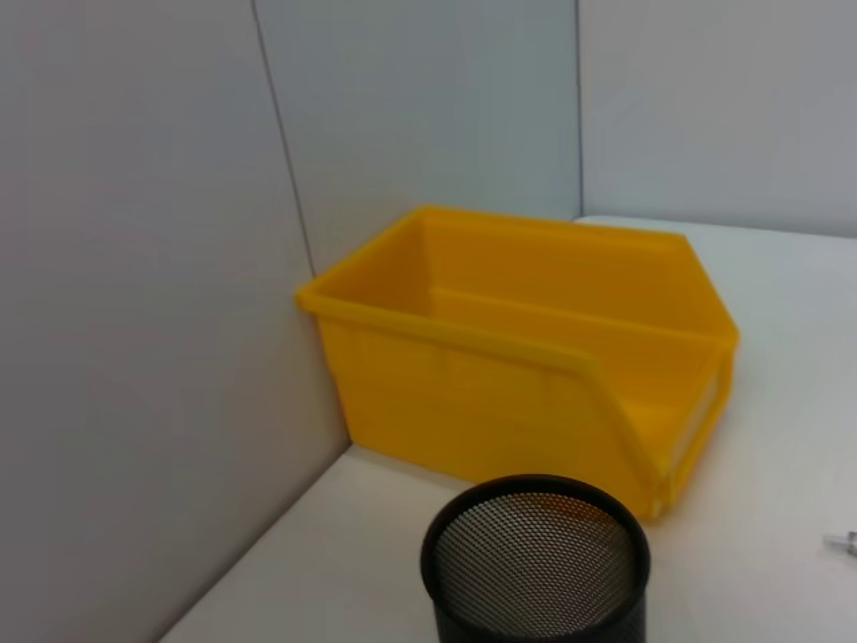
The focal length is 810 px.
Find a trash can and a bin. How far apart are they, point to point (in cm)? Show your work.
Trash can: at (533, 559), depth ~ 35.1 cm
Bin: at (498, 344), depth ~ 40.5 cm
Difference in the image plane ~ 9.1 cm
Depth difference = 40.5 - 35.1 = 5.4 cm
Distance = sqrt(difference in the image plane**2 + depth difference**2) = sqrt(9.1**2 + 5.4**2) = 10.6 cm
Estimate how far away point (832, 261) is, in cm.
67.0
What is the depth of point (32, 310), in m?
0.337
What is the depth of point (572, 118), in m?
0.783
